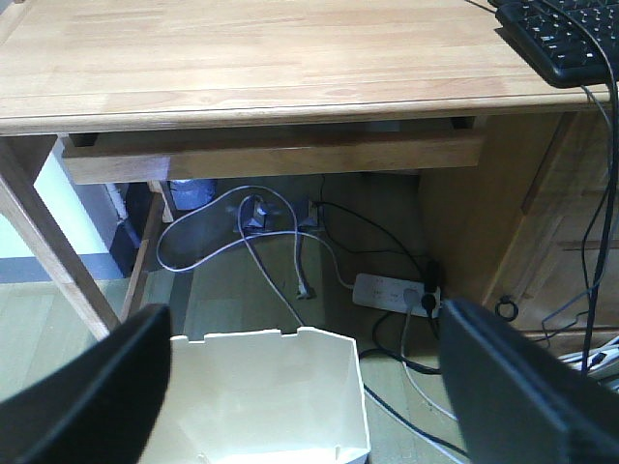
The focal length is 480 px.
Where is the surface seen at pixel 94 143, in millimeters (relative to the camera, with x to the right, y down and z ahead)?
(-279, -93, 622)

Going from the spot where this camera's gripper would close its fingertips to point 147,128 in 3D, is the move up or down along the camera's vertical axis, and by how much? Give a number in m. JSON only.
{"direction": "up", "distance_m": 0.134}

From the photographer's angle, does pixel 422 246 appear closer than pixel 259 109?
No

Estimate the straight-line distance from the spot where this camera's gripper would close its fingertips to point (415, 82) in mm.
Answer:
525

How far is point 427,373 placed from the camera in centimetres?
109.3

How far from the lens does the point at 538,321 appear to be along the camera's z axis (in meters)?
0.980

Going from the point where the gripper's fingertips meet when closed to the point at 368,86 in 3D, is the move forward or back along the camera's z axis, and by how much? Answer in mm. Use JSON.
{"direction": "forward", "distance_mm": 469}

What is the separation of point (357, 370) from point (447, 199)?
0.663m

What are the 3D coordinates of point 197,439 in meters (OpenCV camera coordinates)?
(-0.195, 0.382, 0.828)

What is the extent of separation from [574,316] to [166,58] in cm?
88.9

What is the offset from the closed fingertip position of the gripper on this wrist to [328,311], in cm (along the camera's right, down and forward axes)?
(4.2, 21.7, 111.7)

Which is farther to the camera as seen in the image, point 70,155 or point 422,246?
point 422,246

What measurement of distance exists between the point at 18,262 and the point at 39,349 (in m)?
0.235

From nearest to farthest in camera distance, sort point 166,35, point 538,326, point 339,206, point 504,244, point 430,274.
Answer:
point 166,35 → point 504,244 → point 538,326 → point 430,274 → point 339,206

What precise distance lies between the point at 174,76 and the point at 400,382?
2.664ft

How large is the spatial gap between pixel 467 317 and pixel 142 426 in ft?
0.233

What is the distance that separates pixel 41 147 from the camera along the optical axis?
0.703 metres

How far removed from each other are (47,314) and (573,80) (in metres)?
1.232

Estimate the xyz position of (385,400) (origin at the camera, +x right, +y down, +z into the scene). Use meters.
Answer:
(0.160, 0.403, 1.055)

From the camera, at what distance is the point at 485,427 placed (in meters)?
0.097

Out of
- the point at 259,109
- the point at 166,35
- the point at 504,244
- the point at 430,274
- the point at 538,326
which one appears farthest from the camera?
the point at 430,274

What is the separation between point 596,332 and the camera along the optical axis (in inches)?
39.71

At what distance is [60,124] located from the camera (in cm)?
56.2

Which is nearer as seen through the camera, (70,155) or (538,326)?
(70,155)

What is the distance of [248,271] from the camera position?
1331 mm

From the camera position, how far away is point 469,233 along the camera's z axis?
100.0 centimetres

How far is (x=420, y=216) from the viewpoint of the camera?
143.0cm
